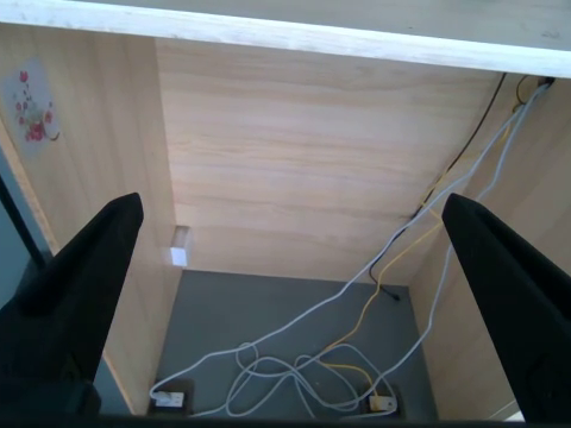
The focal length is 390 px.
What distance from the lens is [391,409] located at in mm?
1027

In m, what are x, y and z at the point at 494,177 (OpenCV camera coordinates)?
(0.453, -0.077, 0.889)

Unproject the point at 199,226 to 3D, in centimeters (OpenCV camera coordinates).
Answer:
(-23.6, 3.7, 108.6)

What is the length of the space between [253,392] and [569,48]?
98.1cm

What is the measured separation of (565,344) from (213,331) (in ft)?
3.62

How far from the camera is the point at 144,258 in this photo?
30.89 inches

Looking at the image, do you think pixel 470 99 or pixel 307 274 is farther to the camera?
pixel 307 274

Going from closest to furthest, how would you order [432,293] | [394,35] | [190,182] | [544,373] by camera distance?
[544,373], [394,35], [190,182], [432,293]

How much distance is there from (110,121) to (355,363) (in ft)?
2.88

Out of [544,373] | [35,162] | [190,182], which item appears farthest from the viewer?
[190,182]

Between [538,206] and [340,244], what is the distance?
1.640 ft

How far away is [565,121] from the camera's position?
2.374 feet

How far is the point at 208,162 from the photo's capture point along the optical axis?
0.93m

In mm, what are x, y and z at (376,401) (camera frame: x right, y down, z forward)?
(235, 486, 1032)

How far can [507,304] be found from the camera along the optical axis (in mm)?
100

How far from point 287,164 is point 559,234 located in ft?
1.79

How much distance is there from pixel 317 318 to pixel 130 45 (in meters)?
0.86

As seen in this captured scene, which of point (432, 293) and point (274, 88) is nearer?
point (274, 88)

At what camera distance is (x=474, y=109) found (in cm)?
85.2

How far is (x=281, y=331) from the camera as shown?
1.13 meters

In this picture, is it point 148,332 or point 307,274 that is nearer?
point 148,332

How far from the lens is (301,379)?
41.26 inches

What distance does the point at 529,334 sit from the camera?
0.302ft
